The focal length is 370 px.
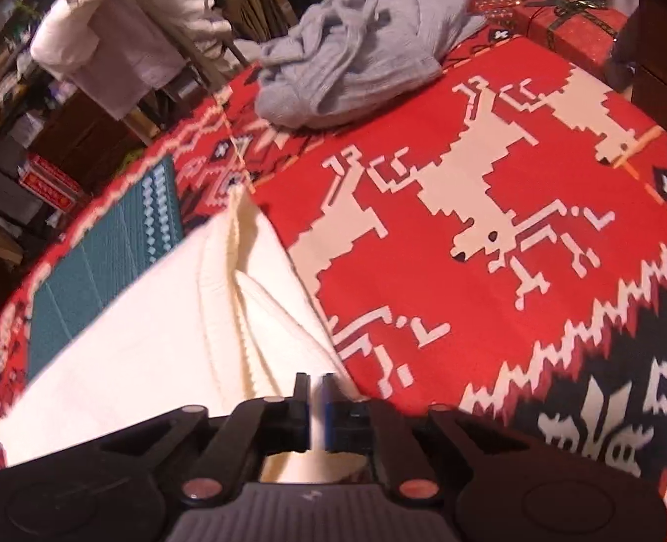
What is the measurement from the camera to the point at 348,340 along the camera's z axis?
19.8cm

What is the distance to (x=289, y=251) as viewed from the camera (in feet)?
0.799

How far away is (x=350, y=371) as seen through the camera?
7.47 inches

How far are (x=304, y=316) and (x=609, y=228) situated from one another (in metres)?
0.184

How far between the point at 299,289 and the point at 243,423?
0.144m

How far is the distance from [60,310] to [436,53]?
0.492 m

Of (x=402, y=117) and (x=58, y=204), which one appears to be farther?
(x=58, y=204)

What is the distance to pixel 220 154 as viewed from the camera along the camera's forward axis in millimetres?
345

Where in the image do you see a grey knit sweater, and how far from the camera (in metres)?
(354, 60), 0.243 metres

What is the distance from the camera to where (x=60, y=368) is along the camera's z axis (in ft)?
0.955

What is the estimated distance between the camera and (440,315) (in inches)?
7.30

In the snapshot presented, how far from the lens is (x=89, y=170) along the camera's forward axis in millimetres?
1743

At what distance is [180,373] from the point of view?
0.718ft

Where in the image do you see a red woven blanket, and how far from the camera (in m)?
(498, 313), 0.173 m

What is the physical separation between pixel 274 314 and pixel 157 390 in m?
0.100

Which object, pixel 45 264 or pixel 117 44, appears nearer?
pixel 45 264

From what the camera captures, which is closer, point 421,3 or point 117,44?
point 421,3

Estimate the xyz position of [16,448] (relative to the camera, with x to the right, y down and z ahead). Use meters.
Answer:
(-0.370, 0.204, 0.276)

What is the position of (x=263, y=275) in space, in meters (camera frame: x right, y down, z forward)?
(-0.045, 0.003, 0.236)
